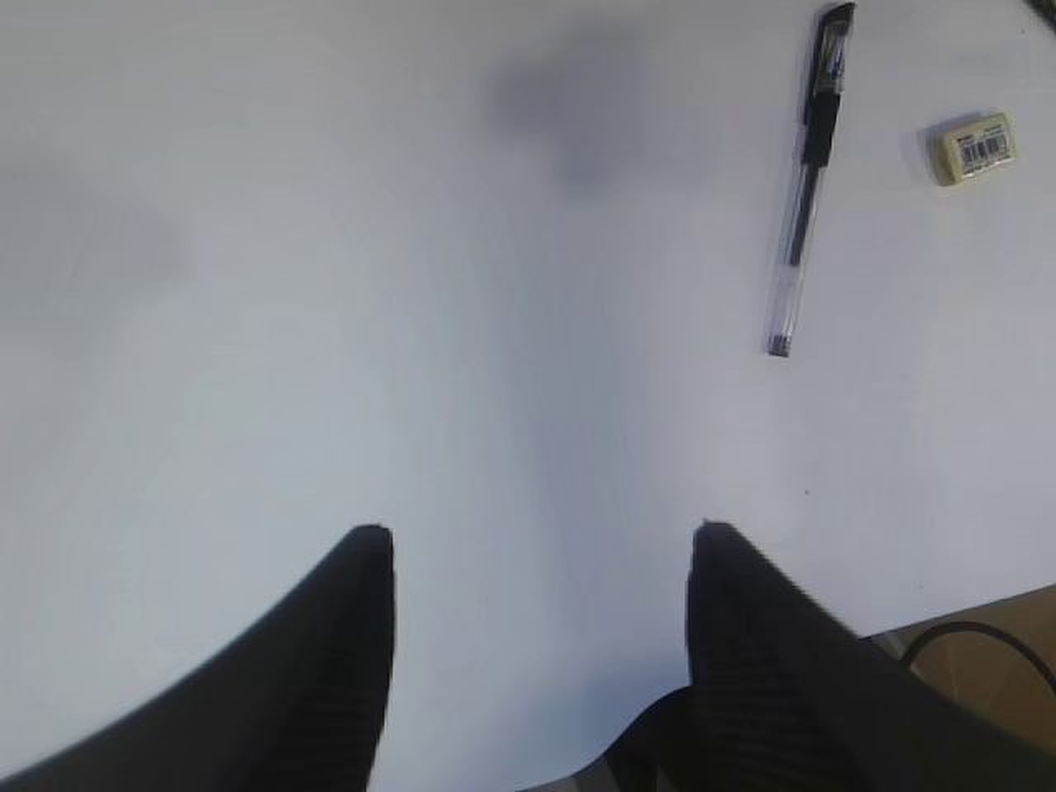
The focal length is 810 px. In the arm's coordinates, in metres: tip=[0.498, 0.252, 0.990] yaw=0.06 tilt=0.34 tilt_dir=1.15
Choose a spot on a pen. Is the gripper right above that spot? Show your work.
Pen: at (834, 28)
Going straight down, the gripper lands at: (450, 410)
Error right in the picture ≈ 0.162 m
Error up in the picture ≈ 0.161 m
Picture right, in the arm's axes = (cos(yaw), sin(yaw)) = (cos(0.06), sin(0.06)) = (0.998, 0.060)
Picture up, in the arm's axes = (-sin(yaw), cos(yaw)) = (-0.060, 0.998)
Move = error right * picture right + error up * picture up = 0.162 * (0.998, 0.060) + 0.161 * (-0.060, 0.998) = (0.152, 0.170) m
New position = tip + move = (0.498, 0.252) + (0.152, 0.170) = (0.650, 0.422) m
Distance to move = sqrt(0.152^2 + 0.170^2) = 0.228 m
Lined up (within 0.02 m)? 0.228 >= 0.02, so no
